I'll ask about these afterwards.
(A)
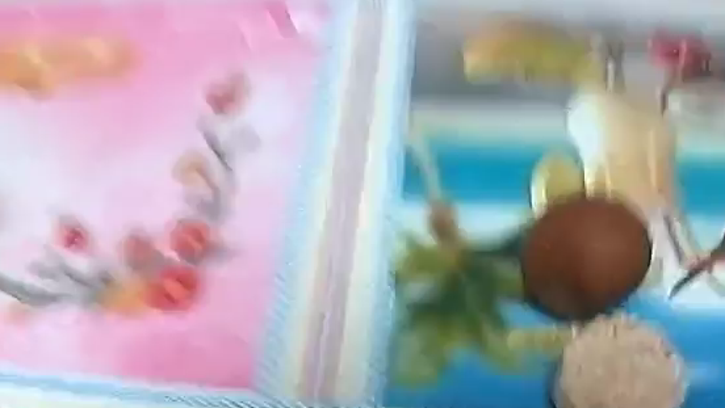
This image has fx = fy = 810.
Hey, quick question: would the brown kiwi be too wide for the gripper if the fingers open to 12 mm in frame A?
Yep.
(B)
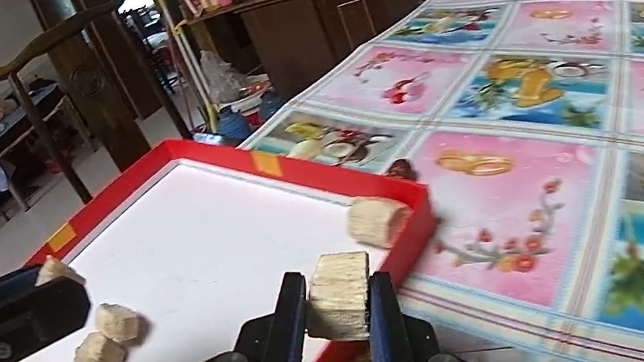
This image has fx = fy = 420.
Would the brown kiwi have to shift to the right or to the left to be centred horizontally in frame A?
Left.
